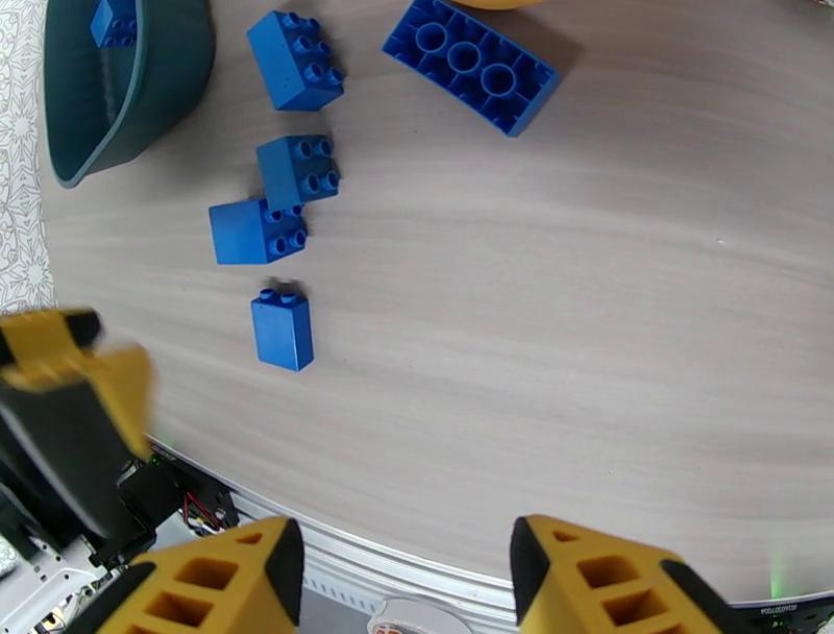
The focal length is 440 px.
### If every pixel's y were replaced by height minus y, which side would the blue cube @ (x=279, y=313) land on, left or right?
Left

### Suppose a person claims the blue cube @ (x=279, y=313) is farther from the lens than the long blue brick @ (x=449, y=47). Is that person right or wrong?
Right

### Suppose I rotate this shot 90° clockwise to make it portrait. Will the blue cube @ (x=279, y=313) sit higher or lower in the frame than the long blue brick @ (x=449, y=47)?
Higher

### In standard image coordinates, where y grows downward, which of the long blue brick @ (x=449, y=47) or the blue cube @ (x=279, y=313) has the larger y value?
The blue cube

